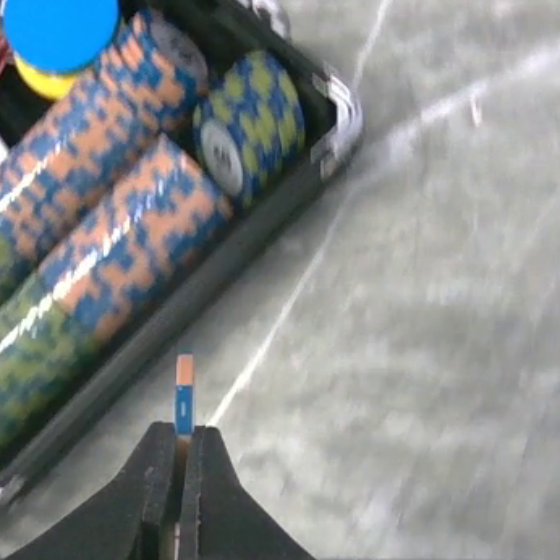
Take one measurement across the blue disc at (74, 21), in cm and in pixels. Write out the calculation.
Real size ≈ 4.9 cm
Endpoints: (4, 21), (117, 21)
Apparent size = 117 - 4 = 113 px
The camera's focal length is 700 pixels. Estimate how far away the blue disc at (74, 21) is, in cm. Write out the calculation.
Depth = focal length · real size / apparent size = 700 · 4.9 / 113 = 30.4 cm
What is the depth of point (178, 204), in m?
0.242
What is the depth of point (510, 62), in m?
0.262
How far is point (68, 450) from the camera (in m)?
0.277
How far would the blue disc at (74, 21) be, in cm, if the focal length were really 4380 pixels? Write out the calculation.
Depth = focal length · real size / apparent size = 4380 · 4.9 / 113 = 189.9 cm
